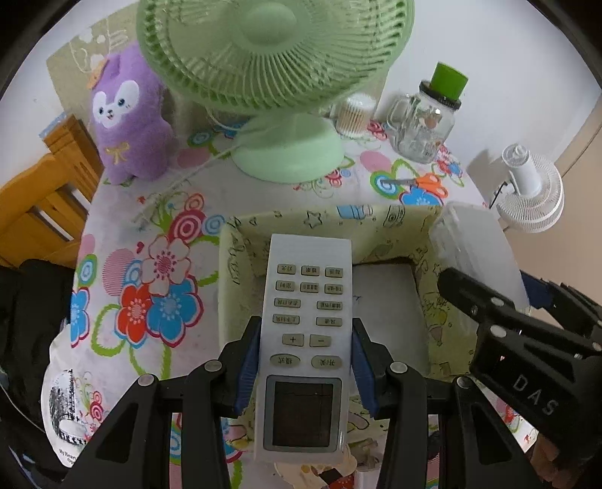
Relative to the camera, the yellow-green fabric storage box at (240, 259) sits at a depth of 16.2 centimetres.
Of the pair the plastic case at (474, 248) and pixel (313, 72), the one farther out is pixel (313, 72).
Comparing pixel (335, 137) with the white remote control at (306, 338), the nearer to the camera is the white remote control at (306, 338).
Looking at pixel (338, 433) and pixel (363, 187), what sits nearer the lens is pixel (338, 433).
